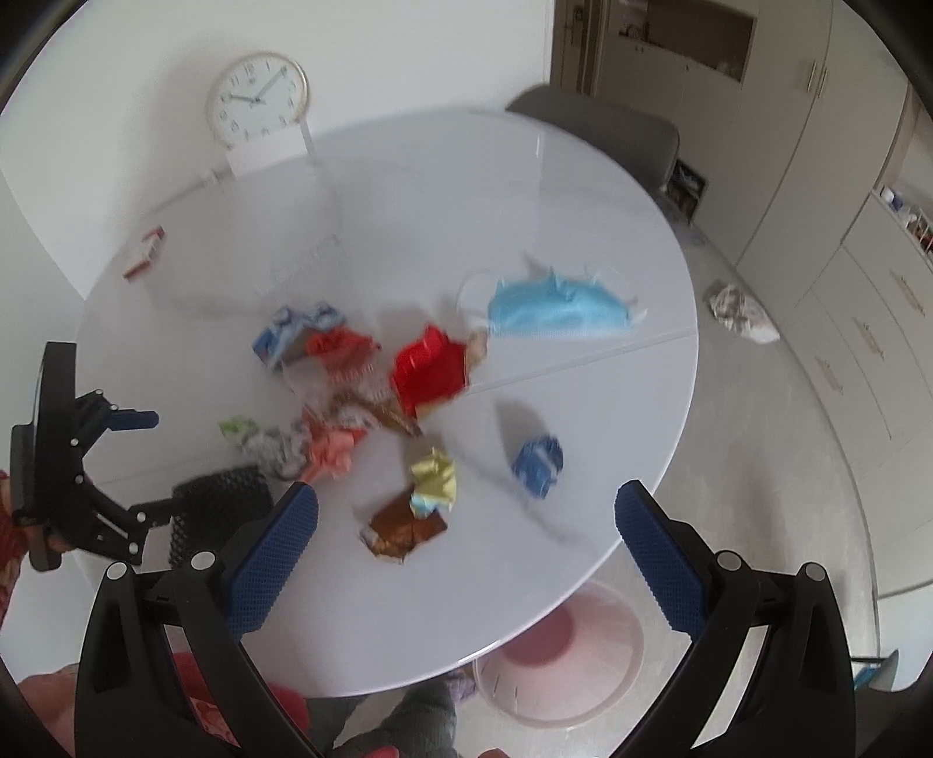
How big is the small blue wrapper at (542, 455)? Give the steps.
Actual span ≈ 4.8 cm
Edge pixels: (525, 488), (553, 436)
Span in the image = sqrt((553 - 525)^2 + (488 - 436)^2) = 59 px
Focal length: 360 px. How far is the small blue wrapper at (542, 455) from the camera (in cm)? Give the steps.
Distance = focal length * actual span / span in the image = 360 * 4.8 / 59 = 29.3 cm
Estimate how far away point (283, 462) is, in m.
0.268
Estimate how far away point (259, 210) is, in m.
0.534
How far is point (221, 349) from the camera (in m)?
0.376
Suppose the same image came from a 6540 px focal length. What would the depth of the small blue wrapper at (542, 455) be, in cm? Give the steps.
Distance = focal length * actual span / span in the image = 6540 * 4.8 / 59 = 532.1 cm
